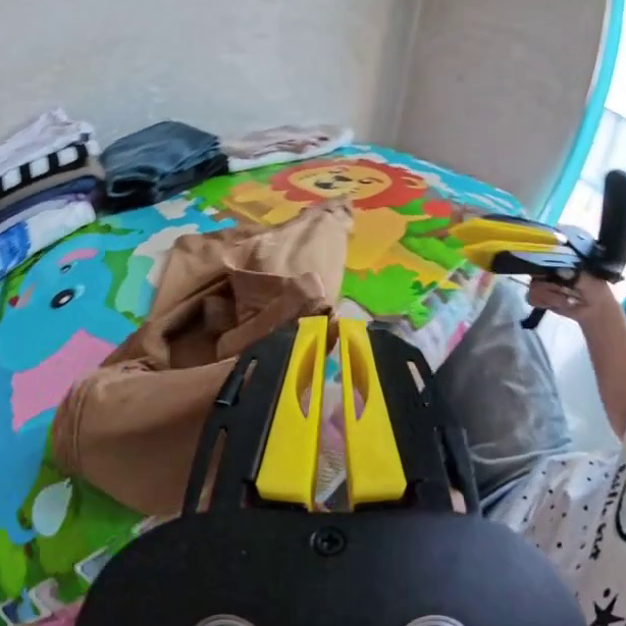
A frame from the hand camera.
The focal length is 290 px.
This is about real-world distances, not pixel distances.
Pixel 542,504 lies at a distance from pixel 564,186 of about 189.1 cm.
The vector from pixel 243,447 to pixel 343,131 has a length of 120.8 cm.
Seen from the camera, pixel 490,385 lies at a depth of 52.0 cm.
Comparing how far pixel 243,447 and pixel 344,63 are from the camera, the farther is pixel 344,63.
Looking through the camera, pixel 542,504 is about 26.9 cm away.
